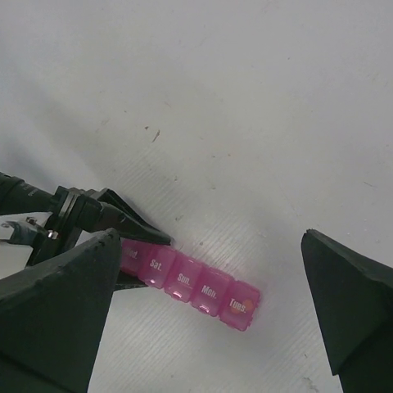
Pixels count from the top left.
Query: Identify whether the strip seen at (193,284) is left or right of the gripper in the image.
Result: left
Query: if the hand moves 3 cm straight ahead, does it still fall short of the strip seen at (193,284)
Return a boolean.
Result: true
